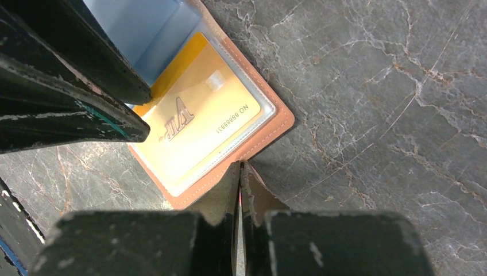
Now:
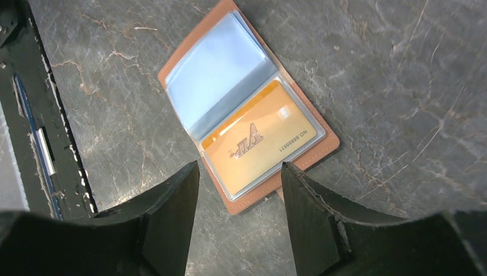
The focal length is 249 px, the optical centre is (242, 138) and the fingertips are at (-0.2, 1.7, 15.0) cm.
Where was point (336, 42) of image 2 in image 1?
out of view
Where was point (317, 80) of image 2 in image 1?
[256, 32]
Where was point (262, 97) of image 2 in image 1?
[185, 62]
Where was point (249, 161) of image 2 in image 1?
[182, 146]
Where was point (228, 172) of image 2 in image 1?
[161, 159]
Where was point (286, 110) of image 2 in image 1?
[219, 77]
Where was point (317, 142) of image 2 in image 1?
[266, 122]
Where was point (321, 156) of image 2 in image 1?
[271, 138]
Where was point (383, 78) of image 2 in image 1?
[346, 24]
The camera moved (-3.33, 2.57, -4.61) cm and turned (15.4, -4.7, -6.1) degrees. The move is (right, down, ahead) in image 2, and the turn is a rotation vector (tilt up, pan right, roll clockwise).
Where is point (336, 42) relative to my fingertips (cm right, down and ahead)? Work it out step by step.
Match in image 1: out of view, so can't triangulate
Depth by eye ≈ 18.4 cm
Right of the camera = (x − centre x) × depth / focal length = (336 − 242) × 18.4 / 249 = 6.9 cm
Down from the camera = (y − centre y) × depth / focal length = (42 − 138) × 18.4 / 249 = -7.1 cm
Offset = (right, down, depth) − fingertips = (6.9, -7.1, 18.4) − (-0.2, 1.7, 15.0) = (7.1, -8.8, 3.4) cm
Between the fingers? no
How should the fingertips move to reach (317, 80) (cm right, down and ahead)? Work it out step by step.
Match in image 1: (256, 32)
Lens distortion: small
Corrected for the turn = (256, 32) rotated by (-15.4, 4.7, 6.1) degrees = (282, 107)
Disparity in x = 282 − 317 = -35 px
Pixels from centre = 282 − 242 = 40 px
Depth = (focal length × move right − pixels from centre × move ahead) / disparity = (249 × (-3.33) − 40 × (-4.61)) / (-35) = (-829.17 − (-184.4)) / (-35) = -644.77 / (-35) = 18.4 cm
Right of the camera = (x − centre x) × depth / focal length = (317 − 242) × 18.4 / 249 = 5.5 cm
Down from the camera = (y − centre y) × depth / focal length = (80 − 138) × 18.4 / 249 = -4.3 cm
Offset = (right, down, depth) − fingertips = (5.5, -4.3, 18.4) − (-0.2, 1.7, 15.0) = (5.7, -6.0, 3.4) cm
Between the fingers? no
